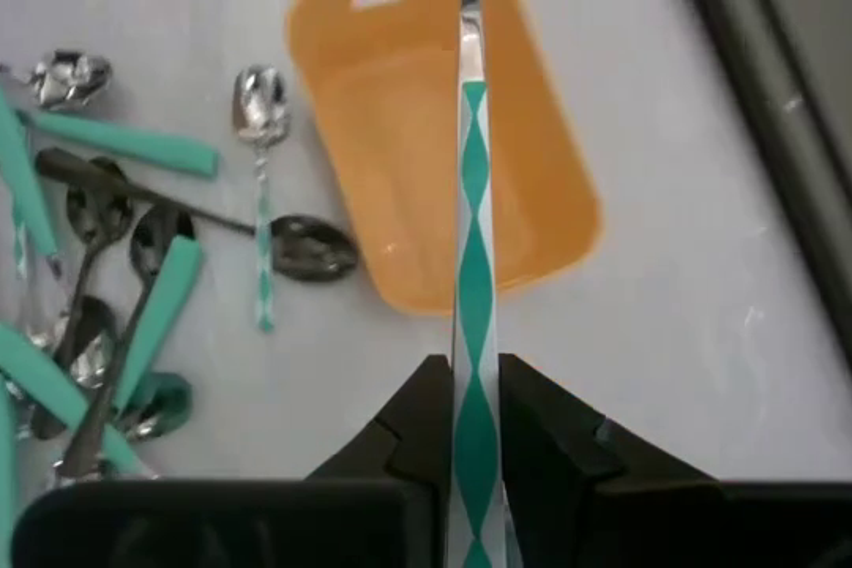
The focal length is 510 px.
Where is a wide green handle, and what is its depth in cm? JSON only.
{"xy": [175, 152], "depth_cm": 32.8}
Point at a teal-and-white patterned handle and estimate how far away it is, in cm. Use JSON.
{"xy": [264, 207], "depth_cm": 33.8}
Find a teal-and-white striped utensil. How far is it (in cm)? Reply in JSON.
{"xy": [477, 483], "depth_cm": 8.3}
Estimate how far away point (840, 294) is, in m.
0.412
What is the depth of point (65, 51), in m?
0.327
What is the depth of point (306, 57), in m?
0.316
